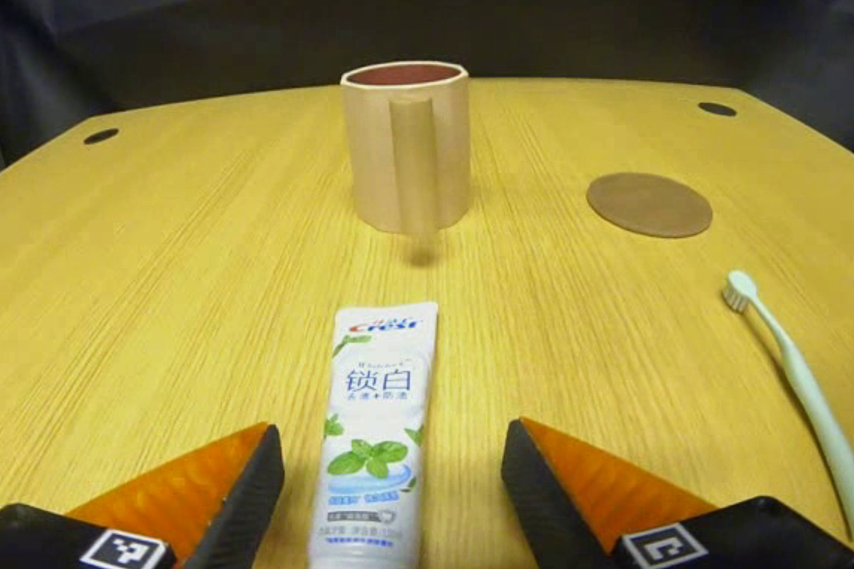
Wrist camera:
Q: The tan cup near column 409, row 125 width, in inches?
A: It's about 2.8 inches across.
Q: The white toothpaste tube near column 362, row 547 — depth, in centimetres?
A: I'd estimate 11.3 centimetres.
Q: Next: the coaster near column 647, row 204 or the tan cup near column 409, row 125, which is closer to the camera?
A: The nearer one is the tan cup.
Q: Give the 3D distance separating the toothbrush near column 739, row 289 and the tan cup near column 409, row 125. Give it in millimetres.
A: Just about 201 millimetres.
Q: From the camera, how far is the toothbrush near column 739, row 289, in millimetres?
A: It's 199 millimetres away.
